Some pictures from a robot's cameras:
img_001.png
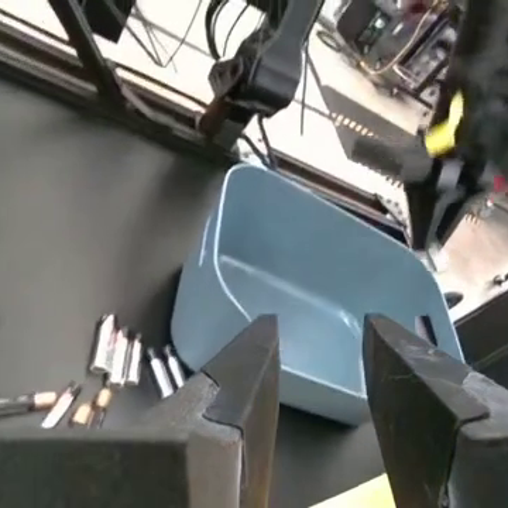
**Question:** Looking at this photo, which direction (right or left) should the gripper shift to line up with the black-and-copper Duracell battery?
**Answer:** Left.

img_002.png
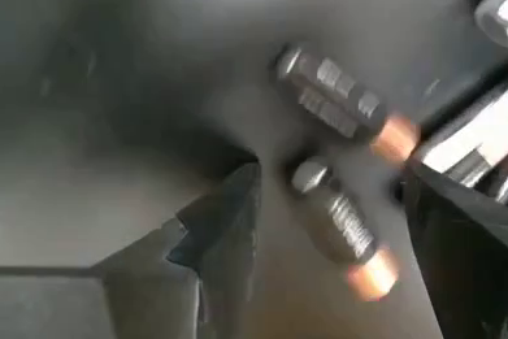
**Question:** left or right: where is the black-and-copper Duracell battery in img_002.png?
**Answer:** Right.

